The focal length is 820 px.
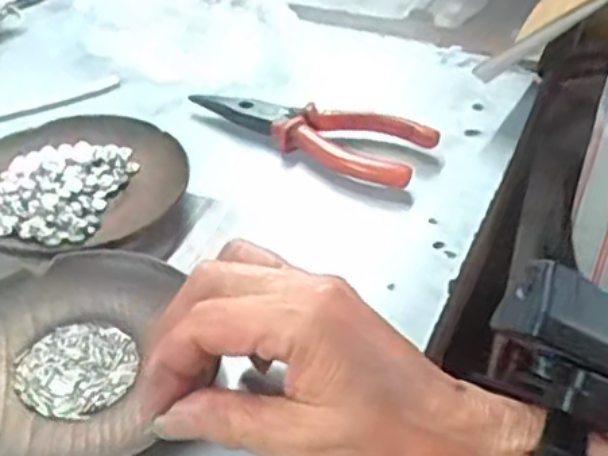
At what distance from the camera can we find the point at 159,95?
51.1 cm

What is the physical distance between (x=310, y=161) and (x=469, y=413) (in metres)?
0.211

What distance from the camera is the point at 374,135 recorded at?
1.545 ft

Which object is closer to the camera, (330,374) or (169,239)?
(330,374)

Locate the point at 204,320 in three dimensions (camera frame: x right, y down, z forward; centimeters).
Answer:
(-3.3, 3.1, 27.4)

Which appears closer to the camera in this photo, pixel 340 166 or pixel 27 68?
pixel 340 166

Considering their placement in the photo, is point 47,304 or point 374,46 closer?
point 47,304

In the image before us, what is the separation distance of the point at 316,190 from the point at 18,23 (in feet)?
0.927

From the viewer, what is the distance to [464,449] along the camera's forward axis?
267 millimetres

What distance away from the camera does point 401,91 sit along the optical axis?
1.892 ft

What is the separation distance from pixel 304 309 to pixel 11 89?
0.345 m

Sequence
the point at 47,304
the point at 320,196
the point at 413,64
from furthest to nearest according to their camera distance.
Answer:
the point at 413,64, the point at 320,196, the point at 47,304

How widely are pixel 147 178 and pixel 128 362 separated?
125 mm

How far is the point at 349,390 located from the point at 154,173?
0.212 m

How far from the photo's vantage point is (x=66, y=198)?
1.353ft

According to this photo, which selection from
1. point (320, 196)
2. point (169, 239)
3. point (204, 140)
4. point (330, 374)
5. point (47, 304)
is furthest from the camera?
point (204, 140)

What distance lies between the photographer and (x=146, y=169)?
1.430 feet

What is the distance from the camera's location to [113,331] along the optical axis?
0.348 m

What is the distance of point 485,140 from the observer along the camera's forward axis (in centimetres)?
47.4

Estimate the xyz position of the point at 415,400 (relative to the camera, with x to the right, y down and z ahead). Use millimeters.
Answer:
(37, 56, 269)

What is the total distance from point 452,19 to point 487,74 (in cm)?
15.2

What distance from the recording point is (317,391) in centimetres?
26.5

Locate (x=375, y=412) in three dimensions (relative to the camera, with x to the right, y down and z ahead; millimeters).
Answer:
(23, 59, 263)
